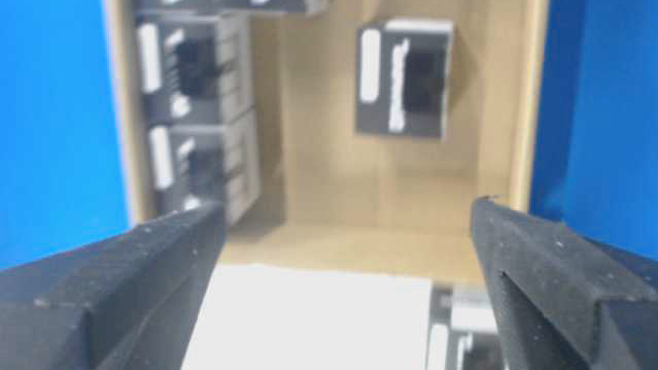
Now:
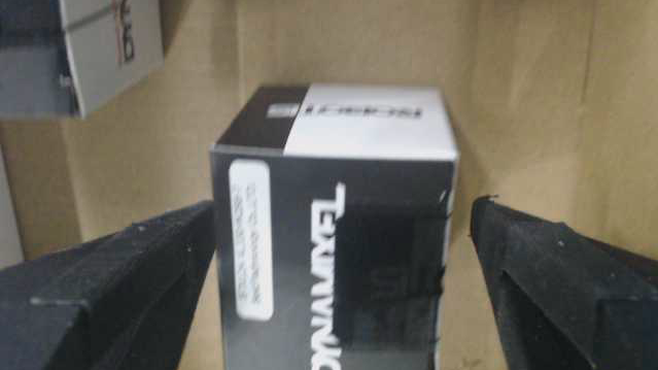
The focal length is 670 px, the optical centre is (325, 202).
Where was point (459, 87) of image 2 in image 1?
[464, 19]
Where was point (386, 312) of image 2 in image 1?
[422, 96]
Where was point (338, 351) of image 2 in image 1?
[402, 114]
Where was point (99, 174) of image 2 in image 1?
[294, 60]
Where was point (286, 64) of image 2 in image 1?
[386, 7]
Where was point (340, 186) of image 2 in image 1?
[405, 38]
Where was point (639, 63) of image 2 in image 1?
[530, 0]
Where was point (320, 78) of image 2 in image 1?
[400, 12]
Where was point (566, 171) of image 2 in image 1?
[514, 62]
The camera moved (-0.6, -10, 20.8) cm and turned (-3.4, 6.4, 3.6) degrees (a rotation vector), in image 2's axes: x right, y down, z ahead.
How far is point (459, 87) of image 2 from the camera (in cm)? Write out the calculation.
Same point in image 1: (464, 19)
Lens distortion: small
Corrected for the turn = (464, 19) rotated by (3.4, -6.4, -3.6) degrees = (376, -27)
Disparity in y = -27 - 87 = -114 px
Pixels from centre = -27 - 202 = -229 px
Depth = (focal length × move down - pixels from centre × move ahead) / disparity = (670 × (-10) - (-229) × 20.8) / (-114) = (-6700 - (-4763.2)) / (-114) = -1936.8 / (-114) = 17.0 cm
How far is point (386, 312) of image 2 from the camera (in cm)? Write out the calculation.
Same point in image 1: (422, 96)
Lens distortion: small
Corrected for the turn = (422, 96) rotated by (3.4, -6.4, -3.6) degrees = (339, 52)
Disparity in y = 52 - 312 = -260 px
Pixels from centre = 52 - 202 = -150 px
Depth = (focal length × move down - pixels from centre × move ahead) / disparity = (670 × (-10) - (-150) × 20.8) / (-260) = (-6700 - (-3120)) / (-260) = -3580 / (-260) = 13.8 cm
